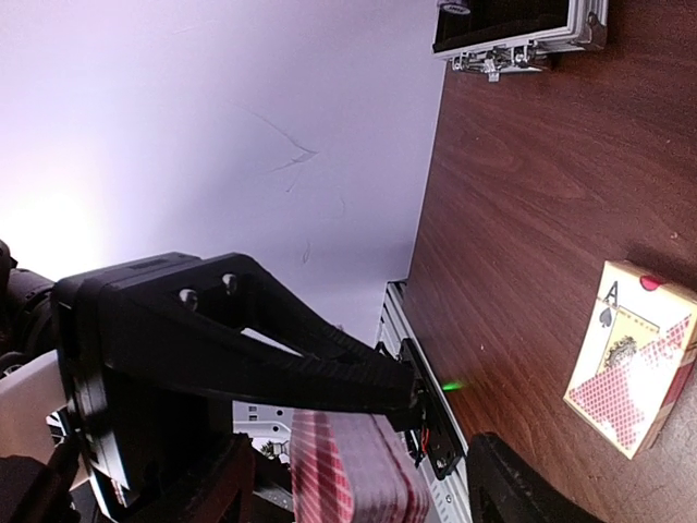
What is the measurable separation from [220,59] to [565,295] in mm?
445

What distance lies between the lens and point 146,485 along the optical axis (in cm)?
9.2

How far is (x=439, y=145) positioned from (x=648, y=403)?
356mm

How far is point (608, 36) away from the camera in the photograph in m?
0.165

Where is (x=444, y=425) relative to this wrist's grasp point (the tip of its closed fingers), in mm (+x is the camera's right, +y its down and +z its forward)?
(101, 133, 287)

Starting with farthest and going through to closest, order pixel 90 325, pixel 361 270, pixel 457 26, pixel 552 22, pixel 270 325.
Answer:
pixel 361 270 > pixel 457 26 > pixel 552 22 > pixel 270 325 > pixel 90 325

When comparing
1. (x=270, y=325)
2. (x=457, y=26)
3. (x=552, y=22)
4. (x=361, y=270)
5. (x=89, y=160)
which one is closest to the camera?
(x=270, y=325)

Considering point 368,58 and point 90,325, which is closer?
point 90,325

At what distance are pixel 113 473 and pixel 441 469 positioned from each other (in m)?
0.377

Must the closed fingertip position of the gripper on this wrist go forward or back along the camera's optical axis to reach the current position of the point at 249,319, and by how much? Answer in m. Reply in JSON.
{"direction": "forward", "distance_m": 0.029}

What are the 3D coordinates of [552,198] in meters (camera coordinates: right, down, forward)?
(0.144, -0.043, 0.239)

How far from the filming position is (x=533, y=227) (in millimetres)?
261

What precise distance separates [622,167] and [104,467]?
282mm

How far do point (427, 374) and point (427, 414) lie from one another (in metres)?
0.053

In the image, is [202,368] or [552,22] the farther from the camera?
[552,22]

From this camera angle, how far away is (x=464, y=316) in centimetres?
36.7

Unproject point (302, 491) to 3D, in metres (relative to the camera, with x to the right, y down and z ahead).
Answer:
(-0.016, 0.073, 0.099)

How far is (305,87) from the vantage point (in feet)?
1.407

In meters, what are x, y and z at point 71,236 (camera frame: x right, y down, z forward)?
(-0.440, -0.034, 0.458)

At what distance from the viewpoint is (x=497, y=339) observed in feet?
1.012

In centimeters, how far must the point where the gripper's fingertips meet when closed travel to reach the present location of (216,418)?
7.5

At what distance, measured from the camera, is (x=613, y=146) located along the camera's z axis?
17.8 cm

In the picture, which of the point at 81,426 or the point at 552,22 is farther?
the point at 552,22

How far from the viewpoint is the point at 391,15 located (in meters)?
0.395

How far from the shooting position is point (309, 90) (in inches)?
17.01

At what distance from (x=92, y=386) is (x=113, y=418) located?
0.036 ft

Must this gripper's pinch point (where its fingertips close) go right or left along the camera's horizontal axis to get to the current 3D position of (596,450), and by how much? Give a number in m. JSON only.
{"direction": "right", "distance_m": 0.155}
